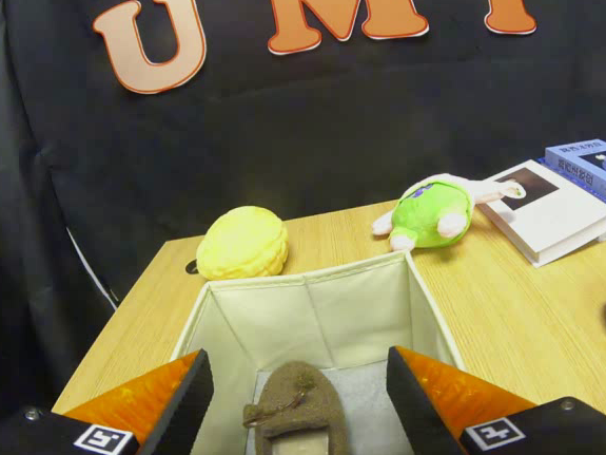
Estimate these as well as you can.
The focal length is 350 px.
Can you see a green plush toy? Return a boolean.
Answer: true
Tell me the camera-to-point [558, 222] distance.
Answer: 41.9 centimeters
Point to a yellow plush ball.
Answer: [242, 242]
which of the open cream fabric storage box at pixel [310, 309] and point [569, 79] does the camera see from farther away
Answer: point [569, 79]
